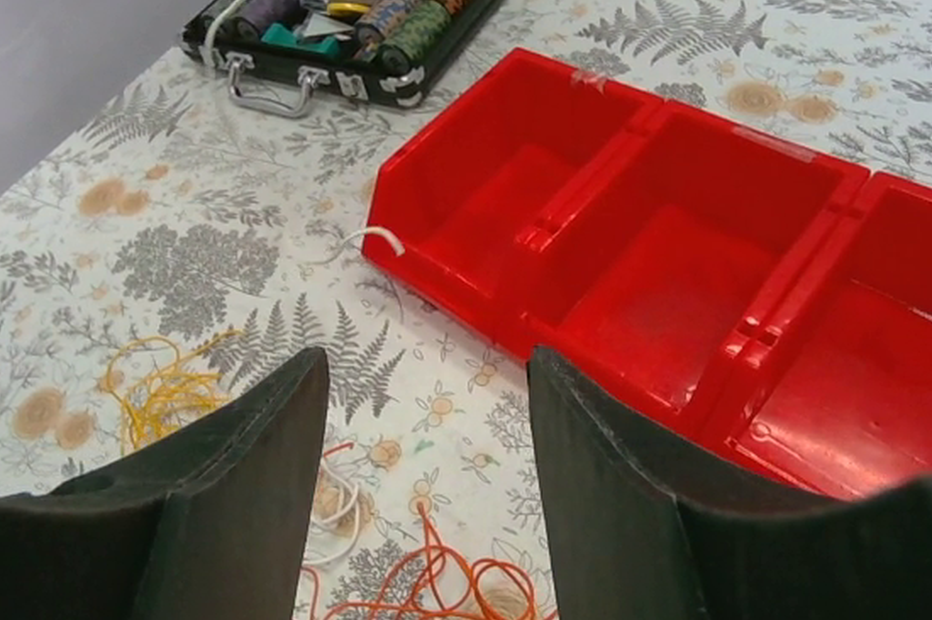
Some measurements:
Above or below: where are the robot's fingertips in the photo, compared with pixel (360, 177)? below
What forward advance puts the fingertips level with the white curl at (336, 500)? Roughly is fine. about 7 centimeters
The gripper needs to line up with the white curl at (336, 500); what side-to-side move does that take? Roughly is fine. left by 5 centimeters
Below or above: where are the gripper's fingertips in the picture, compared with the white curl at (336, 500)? above
